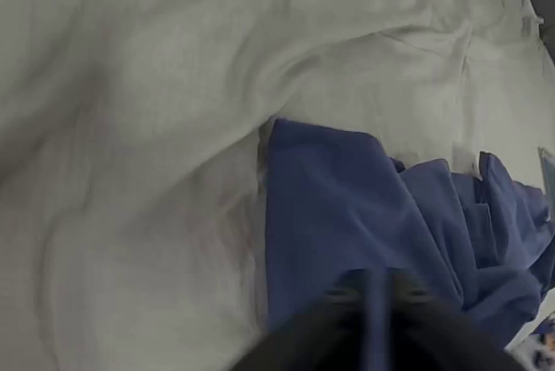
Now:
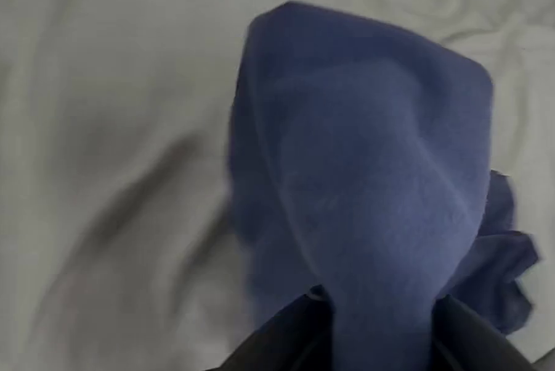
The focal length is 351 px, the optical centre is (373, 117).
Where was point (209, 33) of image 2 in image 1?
out of view
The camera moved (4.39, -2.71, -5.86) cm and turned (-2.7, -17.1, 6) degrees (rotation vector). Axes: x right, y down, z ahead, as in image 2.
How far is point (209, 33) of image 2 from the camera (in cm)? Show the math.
Same point in image 1: out of view, so can't triangulate
Depth by eye ≈ 26.0 cm
